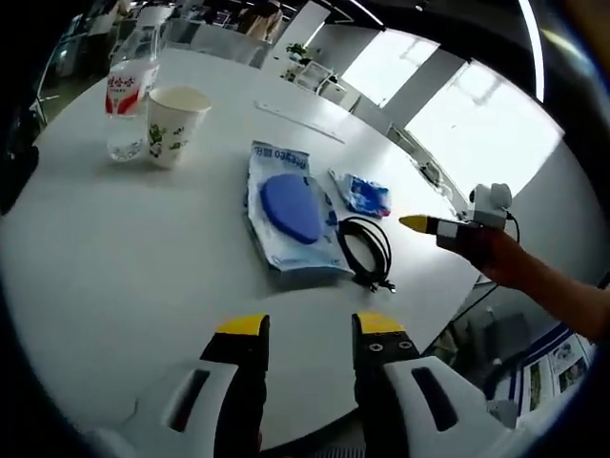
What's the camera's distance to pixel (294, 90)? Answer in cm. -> 74.2 cm
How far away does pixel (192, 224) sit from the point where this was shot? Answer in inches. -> 6.5 in
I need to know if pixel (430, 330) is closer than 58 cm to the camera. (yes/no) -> yes
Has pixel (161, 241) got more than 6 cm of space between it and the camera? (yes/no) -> yes
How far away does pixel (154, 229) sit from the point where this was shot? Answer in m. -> 0.138 m
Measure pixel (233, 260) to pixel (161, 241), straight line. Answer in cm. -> 6.8 cm
